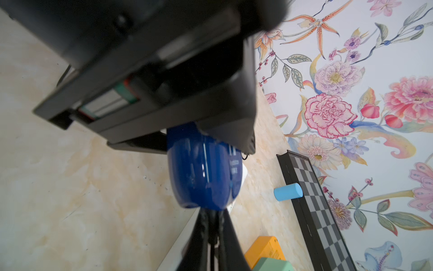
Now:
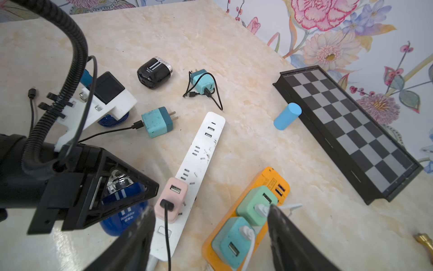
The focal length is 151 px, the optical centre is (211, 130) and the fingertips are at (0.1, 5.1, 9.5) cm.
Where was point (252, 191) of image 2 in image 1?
[269, 260]
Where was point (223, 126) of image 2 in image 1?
[244, 178]
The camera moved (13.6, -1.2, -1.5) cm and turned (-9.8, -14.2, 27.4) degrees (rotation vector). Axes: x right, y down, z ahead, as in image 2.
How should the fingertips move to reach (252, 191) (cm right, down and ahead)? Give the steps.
In image 1: (269, 260)
Lens distortion: small
Corrected for the turn = (269, 260) rotated by (9.8, 14.2, -27.4) degrees = (361, 189)
Disparity in x = 361 - 252 = 109 px
Pixels from centre = 361 - 211 = 150 px
Depth = (focal length * move right - pixels from centre * move ahead) / disparity = (151 * 13.6 - 150 * (-1.5)) / 109 = (2053.6 - (-225)) / 109 = 2278.6 / 109 = 20.9 cm
Right of the camera ~ 5.6 cm
Down from the camera ~ 7.8 cm
Offset = (right, down, depth) - fingertips = (5.6, 7.8, 20.9) - (0.1, 5.1, 9.5) = (5.5, 2.7, 11.4) cm
If I closed now, would that point be between the fingertips? no
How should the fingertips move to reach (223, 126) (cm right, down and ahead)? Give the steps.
In image 1: (244, 178)
Lens distortion: small
Corrected for the turn = (244, 178) rotated by (9.8, 14.2, -27.4) degrees = (298, 124)
Disparity in x = 298 - 223 = 75 px
Pixels from centre = 298 - 211 = 87 px
Depth = (focal length * move right - pixels from centre * move ahead) / disparity = (151 * 13.6 - 87 * (-1.5)) / 75 = (2053.6 - (-130.5)) / 75 = 2184.1 / 75 = 29.1 cm
Right of the camera = (x - centre x) * depth / focal length = (223 - 211) * 29.1 / 151 = 2.3 cm
Down from the camera = (y - centre y) * depth / focal length = (126 - 130) * 29.1 / 151 = -0.8 cm
Offset = (right, down, depth) - fingertips = (2.3, -0.8, 29.1) - (0.1, 5.1, 9.5) = (2.2, -5.9, 19.6) cm
If I closed now, would that point be between the fingertips? no
